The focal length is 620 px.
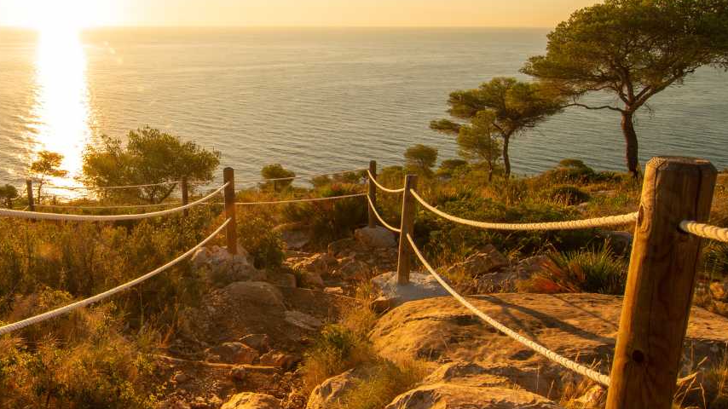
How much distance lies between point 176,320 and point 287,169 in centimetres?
3722

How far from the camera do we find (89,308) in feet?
17.4

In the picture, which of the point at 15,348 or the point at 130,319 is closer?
the point at 15,348

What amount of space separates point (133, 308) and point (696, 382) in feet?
13.9

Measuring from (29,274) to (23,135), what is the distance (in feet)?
192

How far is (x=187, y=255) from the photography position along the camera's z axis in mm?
5971

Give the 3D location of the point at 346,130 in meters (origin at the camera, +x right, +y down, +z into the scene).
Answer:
(-2.10, -6.89, 59.35)

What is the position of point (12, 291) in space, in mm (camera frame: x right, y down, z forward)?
(-3317, 875, 5424)

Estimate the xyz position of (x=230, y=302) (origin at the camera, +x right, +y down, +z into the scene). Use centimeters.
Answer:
(-143, 102, 654)

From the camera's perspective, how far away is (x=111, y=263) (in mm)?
6237

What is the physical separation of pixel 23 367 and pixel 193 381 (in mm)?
1902

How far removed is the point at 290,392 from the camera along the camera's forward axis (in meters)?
5.09

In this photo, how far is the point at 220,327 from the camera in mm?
6192

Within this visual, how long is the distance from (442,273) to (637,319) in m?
5.83

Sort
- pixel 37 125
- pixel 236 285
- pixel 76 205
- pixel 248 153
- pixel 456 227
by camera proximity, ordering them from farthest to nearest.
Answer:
pixel 37 125, pixel 248 153, pixel 76 205, pixel 456 227, pixel 236 285

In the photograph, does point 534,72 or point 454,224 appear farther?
point 534,72

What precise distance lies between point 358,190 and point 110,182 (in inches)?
789

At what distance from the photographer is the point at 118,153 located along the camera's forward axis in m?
30.4

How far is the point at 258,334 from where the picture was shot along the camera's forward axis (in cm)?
615

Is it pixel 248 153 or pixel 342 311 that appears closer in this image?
pixel 342 311

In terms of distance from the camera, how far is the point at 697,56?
28045mm

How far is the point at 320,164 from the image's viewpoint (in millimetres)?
44911

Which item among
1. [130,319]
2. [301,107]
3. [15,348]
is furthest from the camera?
[301,107]
